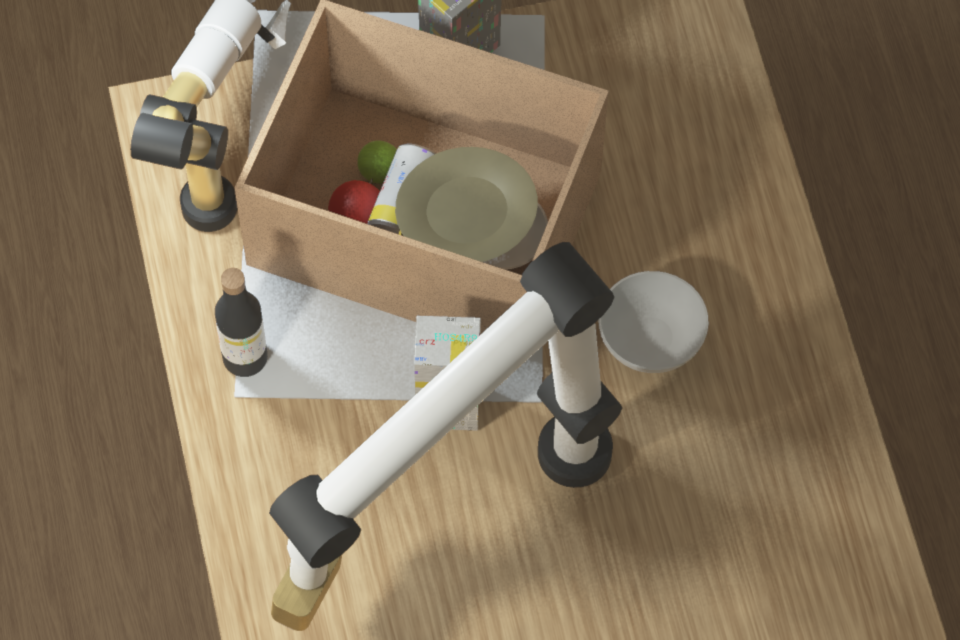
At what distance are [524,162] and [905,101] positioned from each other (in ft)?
3.801

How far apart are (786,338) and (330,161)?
66.5cm

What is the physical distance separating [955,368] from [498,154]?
1.175 metres

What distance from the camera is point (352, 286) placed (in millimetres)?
3833

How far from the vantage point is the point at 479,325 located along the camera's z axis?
3.639m

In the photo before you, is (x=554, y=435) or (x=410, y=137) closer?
(x=554, y=435)

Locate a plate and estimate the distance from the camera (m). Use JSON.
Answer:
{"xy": [467, 202], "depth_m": 3.804}

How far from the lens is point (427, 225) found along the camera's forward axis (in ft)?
12.426

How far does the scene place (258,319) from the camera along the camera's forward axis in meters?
3.707

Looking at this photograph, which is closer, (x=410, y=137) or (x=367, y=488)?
(x=367, y=488)

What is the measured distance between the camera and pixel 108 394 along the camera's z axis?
4.660 meters

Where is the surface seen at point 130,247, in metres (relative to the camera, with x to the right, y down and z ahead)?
(-0.575, -0.119, 4.775)

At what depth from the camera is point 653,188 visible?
3.954m

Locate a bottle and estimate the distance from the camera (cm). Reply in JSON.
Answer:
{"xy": [240, 326], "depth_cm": 369.3}

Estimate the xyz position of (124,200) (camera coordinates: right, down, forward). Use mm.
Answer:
(-589, -198, 4813)

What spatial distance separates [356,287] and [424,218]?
0.436ft

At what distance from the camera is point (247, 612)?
3685 mm

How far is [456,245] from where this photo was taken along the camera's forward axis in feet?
12.355

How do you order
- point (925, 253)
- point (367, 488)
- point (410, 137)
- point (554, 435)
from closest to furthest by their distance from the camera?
point (367, 488)
point (554, 435)
point (410, 137)
point (925, 253)
